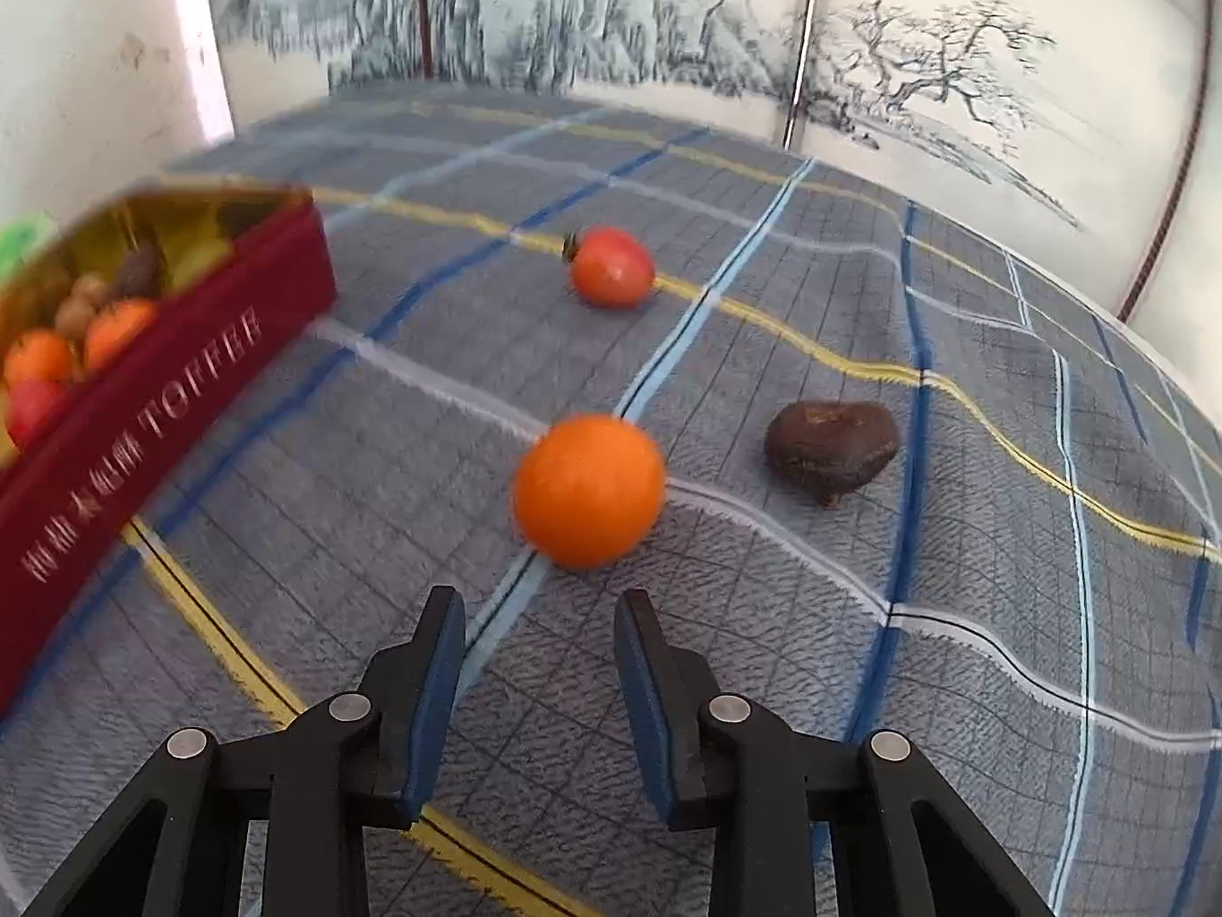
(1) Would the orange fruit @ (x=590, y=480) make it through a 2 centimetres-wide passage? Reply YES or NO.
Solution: NO
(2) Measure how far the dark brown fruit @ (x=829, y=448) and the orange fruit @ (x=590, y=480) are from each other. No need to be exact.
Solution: 8 centimetres
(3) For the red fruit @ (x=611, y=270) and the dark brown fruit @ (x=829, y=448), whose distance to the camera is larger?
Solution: the red fruit
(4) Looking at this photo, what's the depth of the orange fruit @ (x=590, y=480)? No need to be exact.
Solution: 12 centimetres
